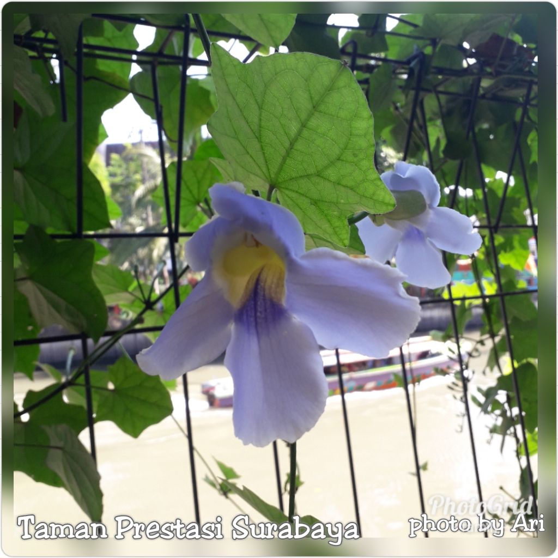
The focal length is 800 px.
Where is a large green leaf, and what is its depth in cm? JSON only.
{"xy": [299, 137], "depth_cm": 21.9}
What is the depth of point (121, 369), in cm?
36.8
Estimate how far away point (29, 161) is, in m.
0.333
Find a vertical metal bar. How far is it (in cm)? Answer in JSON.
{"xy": [175, 277], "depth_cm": 34.4}
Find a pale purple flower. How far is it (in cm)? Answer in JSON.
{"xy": [276, 314], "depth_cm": 22.4}
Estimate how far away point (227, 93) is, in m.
0.217
